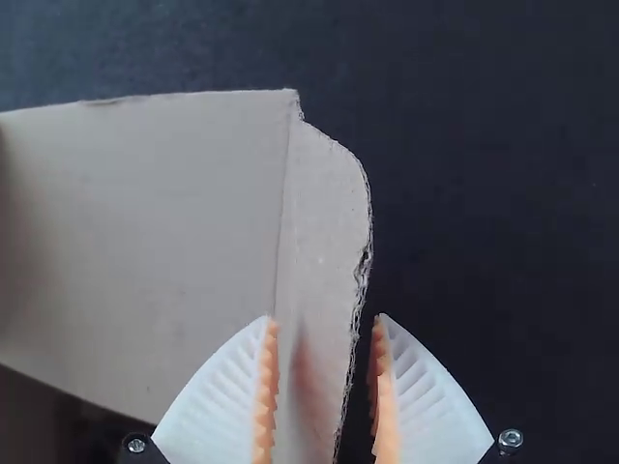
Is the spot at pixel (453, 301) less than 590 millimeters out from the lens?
Yes.
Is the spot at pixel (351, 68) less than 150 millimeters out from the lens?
No.
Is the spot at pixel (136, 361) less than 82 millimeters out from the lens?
No.
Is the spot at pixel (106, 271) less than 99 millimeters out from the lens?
No.
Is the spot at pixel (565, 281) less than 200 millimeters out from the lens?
No.
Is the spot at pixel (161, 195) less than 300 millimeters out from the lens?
Yes.
